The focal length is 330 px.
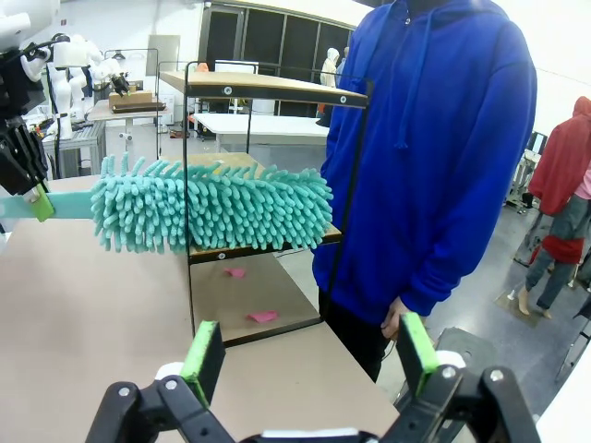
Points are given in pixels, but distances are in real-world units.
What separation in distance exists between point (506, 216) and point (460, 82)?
154.61 inches

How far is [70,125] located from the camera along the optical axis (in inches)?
71.46

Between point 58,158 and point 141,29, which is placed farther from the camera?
point 141,29

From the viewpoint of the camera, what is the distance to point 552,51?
136.80 inches

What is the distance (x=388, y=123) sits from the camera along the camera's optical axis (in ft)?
1.642

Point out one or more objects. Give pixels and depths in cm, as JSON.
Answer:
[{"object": "blue-hooded person", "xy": [434, 166], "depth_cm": 47.4}]

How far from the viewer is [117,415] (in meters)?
0.082

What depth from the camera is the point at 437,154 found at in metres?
0.465

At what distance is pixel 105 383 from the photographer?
0.347m

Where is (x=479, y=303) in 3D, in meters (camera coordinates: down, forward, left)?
(0.489, 1.957, -1.230)

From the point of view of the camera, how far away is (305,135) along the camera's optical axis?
6.277 feet

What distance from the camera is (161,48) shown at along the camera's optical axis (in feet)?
16.971

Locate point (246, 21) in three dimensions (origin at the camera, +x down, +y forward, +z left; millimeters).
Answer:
(-3992, 5431, 960)

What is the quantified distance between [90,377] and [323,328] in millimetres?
353

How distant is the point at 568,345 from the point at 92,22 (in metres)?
7.489

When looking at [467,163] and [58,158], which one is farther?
[58,158]

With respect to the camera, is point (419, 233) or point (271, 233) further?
point (419, 233)

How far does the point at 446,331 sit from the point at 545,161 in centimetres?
131.6
